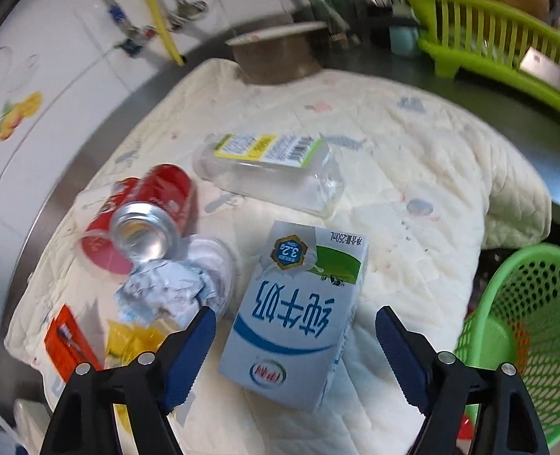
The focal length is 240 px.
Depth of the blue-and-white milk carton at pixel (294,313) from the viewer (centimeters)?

12.9

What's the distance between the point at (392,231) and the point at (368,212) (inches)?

1.1

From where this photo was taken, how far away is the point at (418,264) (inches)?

6.2

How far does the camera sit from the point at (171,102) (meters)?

0.403

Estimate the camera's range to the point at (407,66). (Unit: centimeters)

33.4

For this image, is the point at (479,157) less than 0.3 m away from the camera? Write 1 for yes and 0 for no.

1

